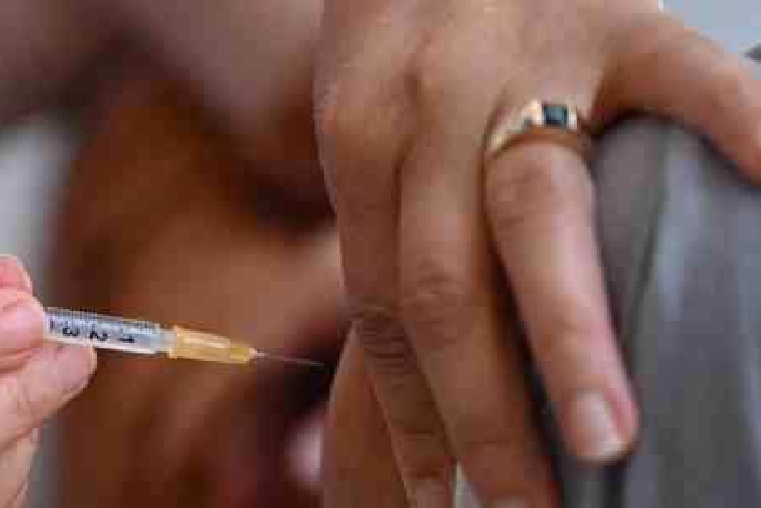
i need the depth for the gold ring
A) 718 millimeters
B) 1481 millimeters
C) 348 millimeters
C)
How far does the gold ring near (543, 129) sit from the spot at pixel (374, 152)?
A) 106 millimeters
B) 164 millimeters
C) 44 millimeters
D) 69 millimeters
C)
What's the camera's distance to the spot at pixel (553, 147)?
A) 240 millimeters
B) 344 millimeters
B)
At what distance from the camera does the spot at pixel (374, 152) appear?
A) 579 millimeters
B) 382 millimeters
B)
